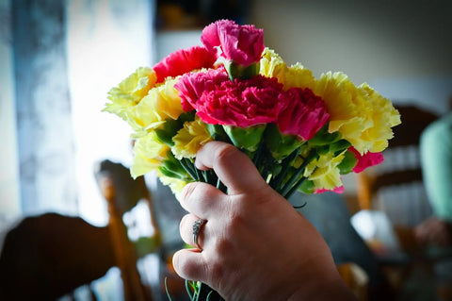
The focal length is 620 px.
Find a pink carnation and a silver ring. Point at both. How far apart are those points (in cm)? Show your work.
Pink carnation: at (232, 98), depth ≈ 39.9 cm
Silver ring: at (197, 231), depth ≈ 42.9 cm
Gap in the image plane ≈ 9.2 cm
Depth gap = 42.9 − 39.9 = 3.0 cm
Total distance = √(gap in the image plane² + depth gap²) = √(9.2² + 3.0²) = 9.7 cm
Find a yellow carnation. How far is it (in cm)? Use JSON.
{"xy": [357, 112], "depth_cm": 41.8}
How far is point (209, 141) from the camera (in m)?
0.43
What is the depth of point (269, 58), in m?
0.46
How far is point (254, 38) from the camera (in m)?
0.41
